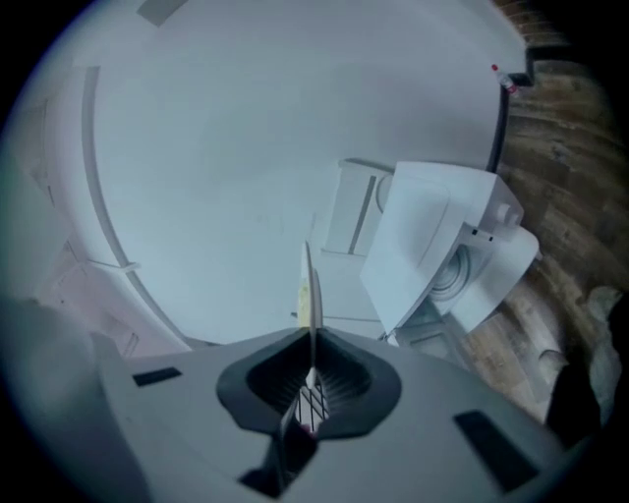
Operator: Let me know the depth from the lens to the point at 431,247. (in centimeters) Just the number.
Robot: 25.9
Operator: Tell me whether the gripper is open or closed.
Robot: The gripper looks closed or nearly closed.
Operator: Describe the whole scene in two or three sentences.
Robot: A fisheye camera looks past a gray gripper toward a large, plain pale surface. On the right is a white appliance that looks like a washer or dryer, with its round opening visible, beside a brown wood-look floor. A small clear and red item that looks like a bottle is near the upper right, and dark corners frame the round view.
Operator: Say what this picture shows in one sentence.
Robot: A wide-angle view from a gripper shows a white front-loading appliance with a round opening, next to a pale surface and a brown wood-look floor.
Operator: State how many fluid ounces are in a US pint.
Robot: A US pint has 16 US fluid ounces.
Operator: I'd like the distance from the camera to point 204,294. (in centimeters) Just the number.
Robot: 75.0
